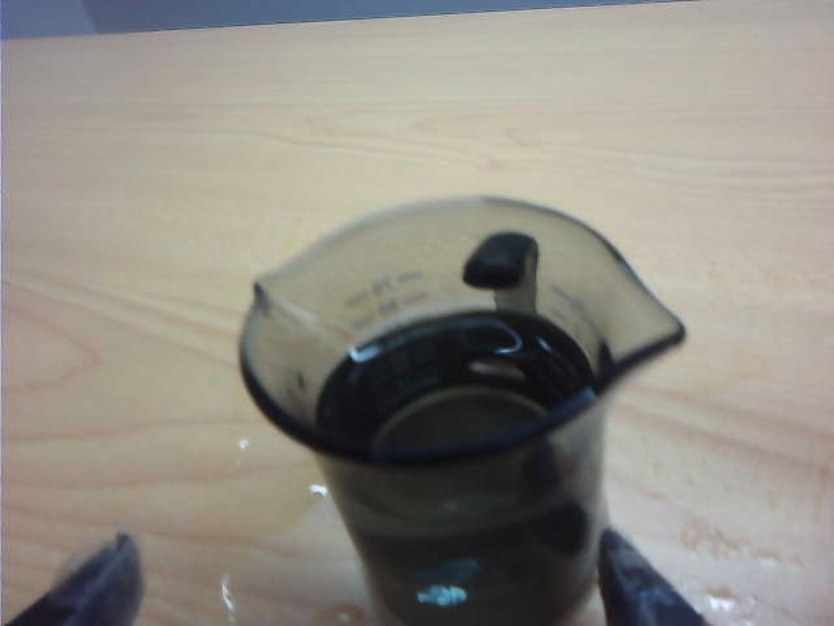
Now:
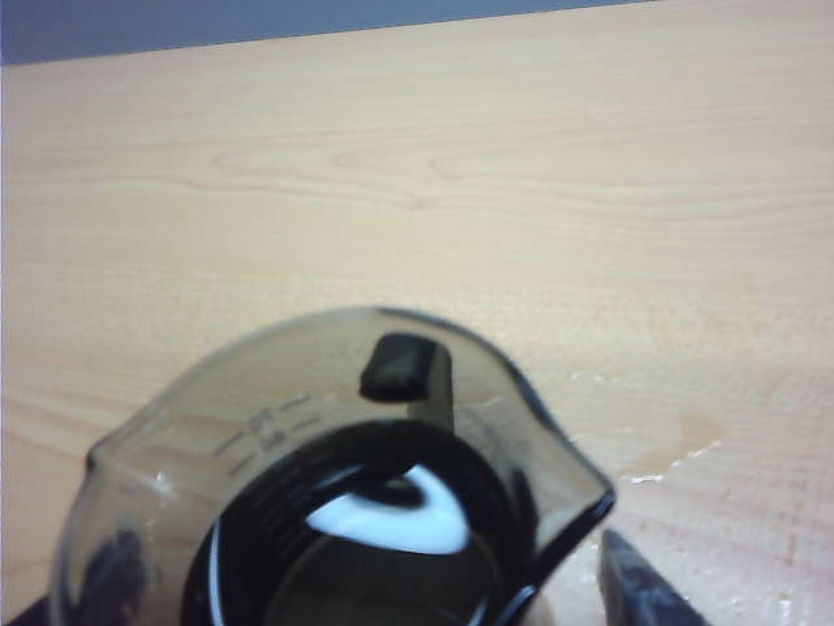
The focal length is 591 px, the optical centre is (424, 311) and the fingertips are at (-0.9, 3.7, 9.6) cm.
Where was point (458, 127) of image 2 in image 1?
[534, 102]
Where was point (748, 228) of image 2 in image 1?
[809, 201]
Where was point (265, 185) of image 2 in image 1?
[353, 143]
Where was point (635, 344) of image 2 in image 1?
[694, 291]
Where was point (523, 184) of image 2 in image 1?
[595, 153]
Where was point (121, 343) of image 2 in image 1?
[225, 263]
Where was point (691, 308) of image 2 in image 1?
[748, 263]
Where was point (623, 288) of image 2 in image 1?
[687, 244]
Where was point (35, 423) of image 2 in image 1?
[152, 320]
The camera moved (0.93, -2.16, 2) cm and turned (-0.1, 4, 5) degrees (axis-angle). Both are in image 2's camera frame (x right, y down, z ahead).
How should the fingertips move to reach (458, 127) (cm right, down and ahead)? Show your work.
Same point in image 1: (534, 102)
Lens distortion: small
Corrected for the turn = (534, 102) rotated by (0.1, -4, -5) degrees = (473, 96)
Disparity in y = 96 − 127 = -31 px
Pixels from centre = 96 − 311 = -215 px
Depth = (focal length × move down − pixels from centre × move ahead) ÷ disparity = (591 × (-2.16) − (-215) × 2) ÷ (-31) = (-1276.56 − (-430)) ÷ (-31) = -846.56 ÷ (-31) = 27.3 cm
Right of the camera = (x − centre x) × depth ÷ focal length = (458 − 424) × 27.3 ÷ 591 = 1.6 cm
Down from the camera = (y − centre y) × depth ÷ focal length = (127 − 311) × 27.3 ÷ 591 = -8.5 cm
From the fingertips = (right, down, depth) − fingertips = (1.6, -8.5, 27.3) − (-0.9, 3.7, 9.6) = (2.5, -12.2, 17.7) cm
Between the fingers? no
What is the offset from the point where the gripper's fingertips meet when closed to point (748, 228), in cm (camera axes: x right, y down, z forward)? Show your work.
Same point in image 1: (809, 201)
Lens distortion: small
Corrected for the turn = (809, 201) rotated by (0.1, -4, -5) degrees = (742, 174)
Disparity in y = 174 − 228 = -54 px
Pixels from centre = 174 − 311 = -137 px
Depth = (focal length × move down − pixels from centre × move ahead) ÷ disparity = (591 × (-2.16) − (-137) × 2) ÷ (-54) = (-1276.56 − (-274)) ÷ (-54) = -1002.56 ÷ (-54) = 18.6 cm
Right of the camera = (x − centre x) × depth ÷ focal length = (748 − 424) × 18.6 ÷ 591 = 10.2 cm
Down from the camera = (y − centre y) × depth ÷ focal length = (228 − 311) × 18.6 ÷ 591 = -2.6 cm
From the fingertips = (right, down, depth) − fingertips = (10.2, -2.6, 18.6) − (-0.9, 3.7, 9.6) = (11.1, -6.3, 9.0) cm
Between the fingers? no
